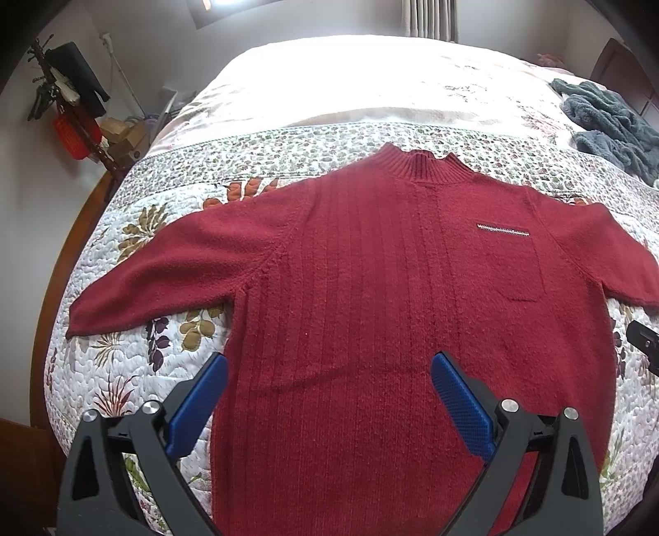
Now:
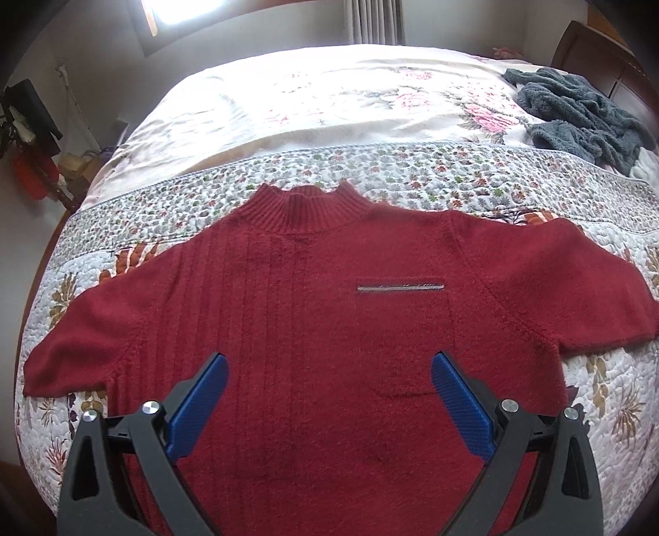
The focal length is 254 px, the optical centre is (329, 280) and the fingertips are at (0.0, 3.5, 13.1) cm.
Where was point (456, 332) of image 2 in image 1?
[540, 263]
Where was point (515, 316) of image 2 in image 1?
[573, 260]
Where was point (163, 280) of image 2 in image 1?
[299, 205]
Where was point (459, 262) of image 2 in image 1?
[535, 220]
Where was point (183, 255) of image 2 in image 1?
[319, 187]
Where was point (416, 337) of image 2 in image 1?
[518, 262]
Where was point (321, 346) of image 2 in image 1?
[461, 260]
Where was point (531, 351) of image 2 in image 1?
[585, 285]
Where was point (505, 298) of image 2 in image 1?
[566, 248]
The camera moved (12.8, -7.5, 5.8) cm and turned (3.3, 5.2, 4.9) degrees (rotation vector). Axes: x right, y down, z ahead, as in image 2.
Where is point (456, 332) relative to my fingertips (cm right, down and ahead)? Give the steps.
Match in image 1: (540, 263)
Lens distortion: too large to triangulate
Estimated depth ≈ 20.4 cm
Right of the camera ≈ 11.4 cm
Down from the camera ≈ 4.6 cm
Offset = (right, down, depth) − fingertips = (11.4, 4.6, 20.4) − (0.0, 3.5, 13.1) = (11.4, 1.1, 7.3) cm
Is that point where the fingertips would close? no
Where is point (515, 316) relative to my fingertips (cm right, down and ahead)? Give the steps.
Match in image 1: (573, 260)
Lens distortion: too large to triangulate
Estimated depth ≈ 19.4 cm
Right of the camera ≈ 17.8 cm
Down from the camera ≈ 3.5 cm
Offset = (right, down, depth) − fingertips = (17.8, 3.5, 19.4) − (0.0, 3.5, 13.1) = (17.8, 0.0, 6.3) cm
Is that point where the fingertips would close? no
